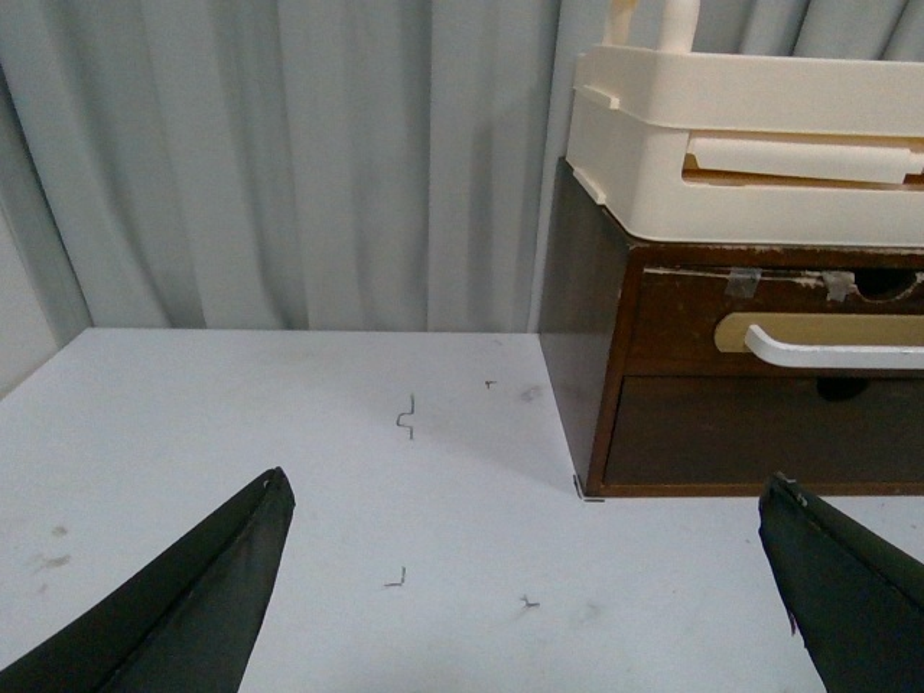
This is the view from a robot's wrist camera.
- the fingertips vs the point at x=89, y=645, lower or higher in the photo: higher
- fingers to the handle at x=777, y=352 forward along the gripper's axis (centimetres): 24.2
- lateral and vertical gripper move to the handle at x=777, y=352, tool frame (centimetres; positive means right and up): 19.5, -11.4
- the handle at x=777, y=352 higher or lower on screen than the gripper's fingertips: higher
